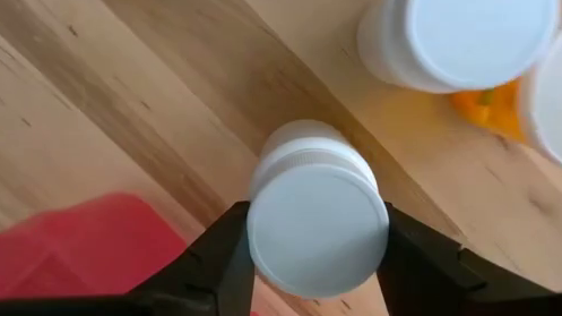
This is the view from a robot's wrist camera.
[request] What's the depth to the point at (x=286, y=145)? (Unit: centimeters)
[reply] 10.6 cm
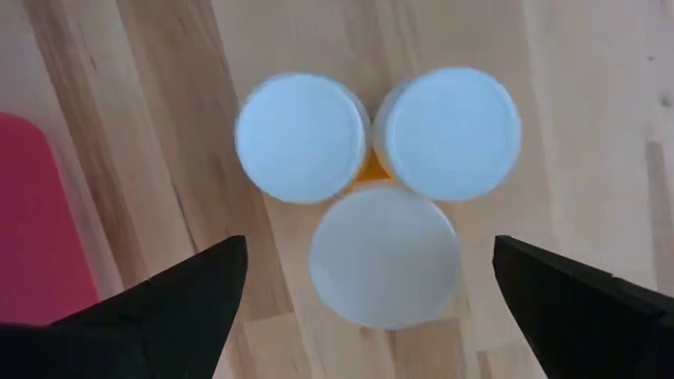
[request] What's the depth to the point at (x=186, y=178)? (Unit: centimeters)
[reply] 16.9 cm
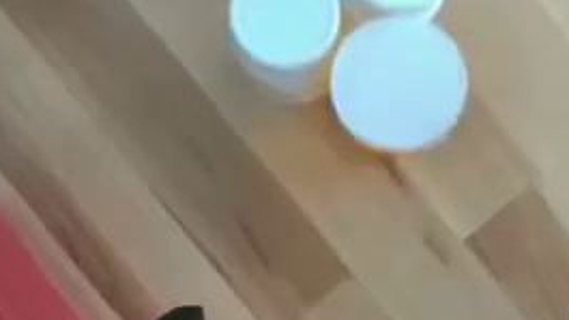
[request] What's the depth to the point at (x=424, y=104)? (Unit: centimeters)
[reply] 22.7 cm
